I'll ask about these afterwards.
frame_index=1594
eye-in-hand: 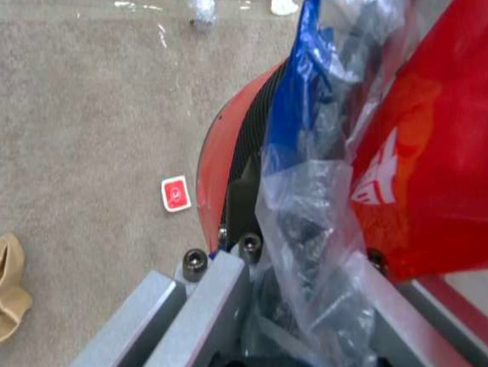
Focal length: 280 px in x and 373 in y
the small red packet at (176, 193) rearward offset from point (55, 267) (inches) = 4.1
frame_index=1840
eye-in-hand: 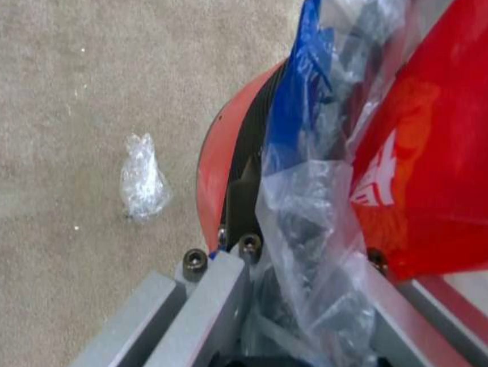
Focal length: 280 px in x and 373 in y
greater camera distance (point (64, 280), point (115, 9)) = point (115, 9)
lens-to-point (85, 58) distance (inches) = 19.9
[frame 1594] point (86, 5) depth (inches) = 21.3
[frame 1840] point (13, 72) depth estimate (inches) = 17.6
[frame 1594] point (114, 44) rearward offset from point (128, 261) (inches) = 3.4
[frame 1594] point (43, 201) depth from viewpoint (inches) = 16.9
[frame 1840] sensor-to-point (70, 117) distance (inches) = 18.4
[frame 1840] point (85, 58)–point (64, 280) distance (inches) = 11.9
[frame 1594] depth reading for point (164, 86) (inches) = 22.5
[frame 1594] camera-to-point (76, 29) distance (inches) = 20.5
